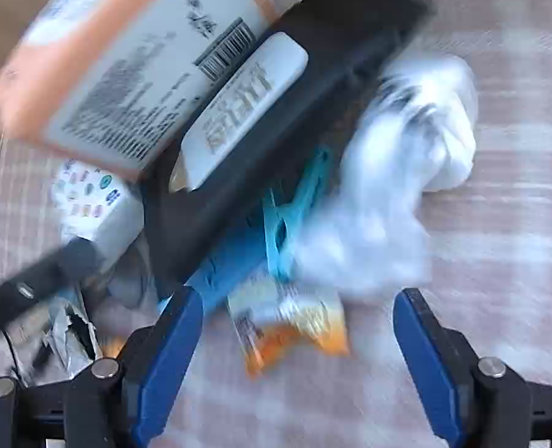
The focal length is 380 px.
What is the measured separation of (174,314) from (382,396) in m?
0.105

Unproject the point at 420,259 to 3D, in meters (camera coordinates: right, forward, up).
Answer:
(0.060, 0.149, -0.015)

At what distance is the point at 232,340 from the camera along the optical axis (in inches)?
7.57

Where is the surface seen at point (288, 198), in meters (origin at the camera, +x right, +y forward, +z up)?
(0.006, 0.168, 0.011)

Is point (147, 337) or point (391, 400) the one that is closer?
point (147, 337)

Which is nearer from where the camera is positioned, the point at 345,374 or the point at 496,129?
the point at 496,129

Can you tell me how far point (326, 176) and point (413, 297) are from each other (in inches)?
3.07

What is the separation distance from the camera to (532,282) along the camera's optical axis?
0.410ft

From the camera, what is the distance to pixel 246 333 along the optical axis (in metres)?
0.182

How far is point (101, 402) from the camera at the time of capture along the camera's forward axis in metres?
0.066

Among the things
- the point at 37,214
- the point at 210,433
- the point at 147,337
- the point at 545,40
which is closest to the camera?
the point at 147,337

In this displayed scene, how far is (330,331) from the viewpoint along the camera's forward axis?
0.160m

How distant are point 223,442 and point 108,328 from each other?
0.111 m

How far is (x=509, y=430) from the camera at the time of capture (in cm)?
5.3

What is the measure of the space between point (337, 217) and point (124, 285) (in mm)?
135

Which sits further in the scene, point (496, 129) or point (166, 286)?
point (166, 286)

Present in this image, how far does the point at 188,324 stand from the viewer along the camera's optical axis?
0.104 metres

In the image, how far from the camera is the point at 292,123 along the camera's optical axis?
14.0 centimetres

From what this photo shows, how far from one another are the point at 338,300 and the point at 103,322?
173mm

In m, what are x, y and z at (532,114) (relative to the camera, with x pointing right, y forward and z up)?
(0.107, 0.128, 0.044)

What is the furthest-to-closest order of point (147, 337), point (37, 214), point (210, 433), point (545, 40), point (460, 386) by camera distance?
1. point (37, 214)
2. point (210, 433)
3. point (545, 40)
4. point (147, 337)
5. point (460, 386)

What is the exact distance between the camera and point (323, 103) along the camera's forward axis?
0.138 metres

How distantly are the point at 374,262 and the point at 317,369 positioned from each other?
0.192 ft
